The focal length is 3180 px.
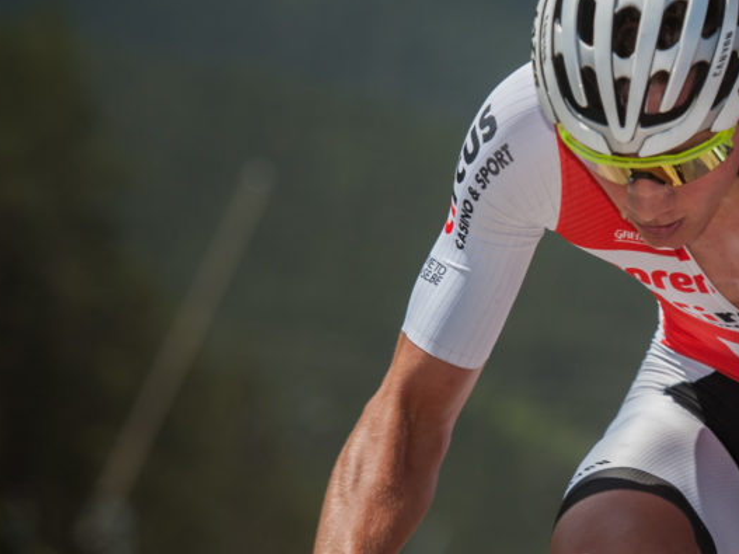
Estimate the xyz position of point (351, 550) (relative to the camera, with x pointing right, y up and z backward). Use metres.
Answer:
(-0.03, -0.46, -5.31)

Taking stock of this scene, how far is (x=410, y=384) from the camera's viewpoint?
19.0ft

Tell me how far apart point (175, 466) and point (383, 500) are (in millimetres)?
74910

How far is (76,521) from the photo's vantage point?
63.6 meters

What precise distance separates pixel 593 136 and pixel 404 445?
1.02m

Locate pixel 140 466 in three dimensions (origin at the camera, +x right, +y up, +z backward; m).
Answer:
(-5.29, -4.39, -74.01)

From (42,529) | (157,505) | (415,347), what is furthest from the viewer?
(157,505)

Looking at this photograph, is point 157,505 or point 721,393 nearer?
point 721,393

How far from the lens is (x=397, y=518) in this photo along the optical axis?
5.55 metres

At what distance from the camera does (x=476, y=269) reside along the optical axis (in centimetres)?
581

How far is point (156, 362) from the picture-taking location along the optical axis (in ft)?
257

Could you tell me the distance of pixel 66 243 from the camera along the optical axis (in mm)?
76643

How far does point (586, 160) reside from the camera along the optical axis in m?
5.04

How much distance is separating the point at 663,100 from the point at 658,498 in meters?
0.87

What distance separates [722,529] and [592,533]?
412mm

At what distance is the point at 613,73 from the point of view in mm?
4839

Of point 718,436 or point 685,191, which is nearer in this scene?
point 685,191

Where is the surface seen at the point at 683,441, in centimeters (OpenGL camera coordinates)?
(57, -30, -578)

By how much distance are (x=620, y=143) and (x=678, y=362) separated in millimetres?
1517

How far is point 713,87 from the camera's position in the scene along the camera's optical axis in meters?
4.90

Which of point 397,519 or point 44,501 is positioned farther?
point 44,501

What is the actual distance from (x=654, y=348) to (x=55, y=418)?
59.3 m

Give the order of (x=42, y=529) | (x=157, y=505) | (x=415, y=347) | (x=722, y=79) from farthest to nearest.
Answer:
(x=157, y=505) → (x=42, y=529) → (x=415, y=347) → (x=722, y=79)
